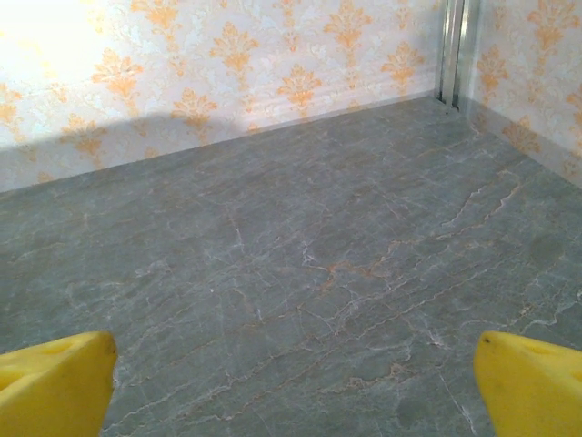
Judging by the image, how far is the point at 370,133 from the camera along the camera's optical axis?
0.411 metres

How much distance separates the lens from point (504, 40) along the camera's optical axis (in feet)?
1.294

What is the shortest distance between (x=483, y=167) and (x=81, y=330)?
0.350 metres

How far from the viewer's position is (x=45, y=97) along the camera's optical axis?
414 millimetres

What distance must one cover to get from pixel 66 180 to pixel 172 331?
1.025 feet

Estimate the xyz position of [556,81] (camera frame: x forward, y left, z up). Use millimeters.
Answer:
(343, -255, 130)

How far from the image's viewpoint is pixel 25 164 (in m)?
0.452

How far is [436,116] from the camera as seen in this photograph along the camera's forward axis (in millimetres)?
423

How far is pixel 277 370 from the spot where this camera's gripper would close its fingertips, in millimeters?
116

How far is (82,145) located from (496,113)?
1.726 ft

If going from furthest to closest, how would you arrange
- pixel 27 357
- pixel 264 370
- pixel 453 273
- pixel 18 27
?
pixel 18 27
pixel 453 273
pixel 264 370
pixel 27 357

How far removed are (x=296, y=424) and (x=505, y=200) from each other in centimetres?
22.9

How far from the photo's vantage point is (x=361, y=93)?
1.593 feet

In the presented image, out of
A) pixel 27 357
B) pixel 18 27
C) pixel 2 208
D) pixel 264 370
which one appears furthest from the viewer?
pixel 2 208

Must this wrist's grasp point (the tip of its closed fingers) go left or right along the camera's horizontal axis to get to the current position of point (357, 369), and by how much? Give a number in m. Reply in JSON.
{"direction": "right", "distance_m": 0.034}

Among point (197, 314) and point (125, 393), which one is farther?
point (197, 314)

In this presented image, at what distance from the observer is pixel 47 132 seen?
43.6 cm

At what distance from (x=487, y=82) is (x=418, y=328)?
0.372 metres

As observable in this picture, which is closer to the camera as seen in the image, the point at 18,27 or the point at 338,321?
the point at 338,321

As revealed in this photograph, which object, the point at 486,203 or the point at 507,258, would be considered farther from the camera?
the point at 486,203

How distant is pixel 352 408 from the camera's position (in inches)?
6.89

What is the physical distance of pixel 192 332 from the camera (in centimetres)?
22.6

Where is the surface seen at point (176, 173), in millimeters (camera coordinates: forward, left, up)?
(404, 134, 48)

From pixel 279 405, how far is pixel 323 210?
16.5 cm

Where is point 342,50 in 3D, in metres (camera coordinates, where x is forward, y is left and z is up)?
(0.448, -0.060, 0.209)

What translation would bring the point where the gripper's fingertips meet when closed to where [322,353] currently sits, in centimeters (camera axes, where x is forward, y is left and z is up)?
(10.7, -1.5, -4.3)

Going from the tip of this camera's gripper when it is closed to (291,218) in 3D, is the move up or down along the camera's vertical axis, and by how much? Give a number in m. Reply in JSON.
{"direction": "up", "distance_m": 0.032}
